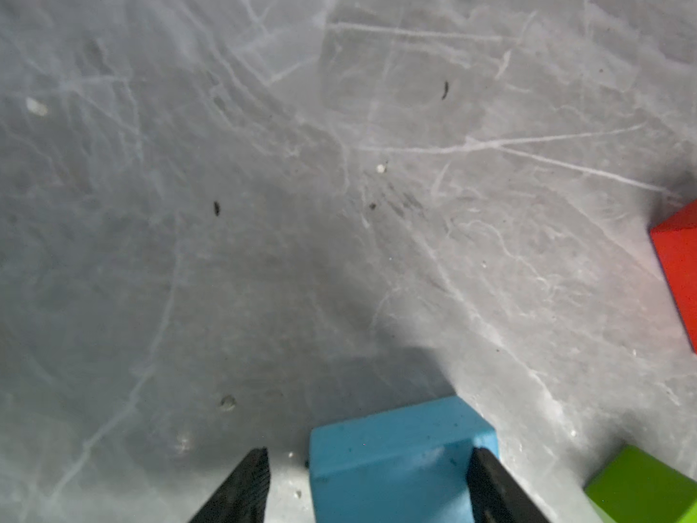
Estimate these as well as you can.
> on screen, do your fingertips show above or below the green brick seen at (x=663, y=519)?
above
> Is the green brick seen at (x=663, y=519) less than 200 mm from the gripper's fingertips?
yep
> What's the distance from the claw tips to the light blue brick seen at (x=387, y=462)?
6 mm
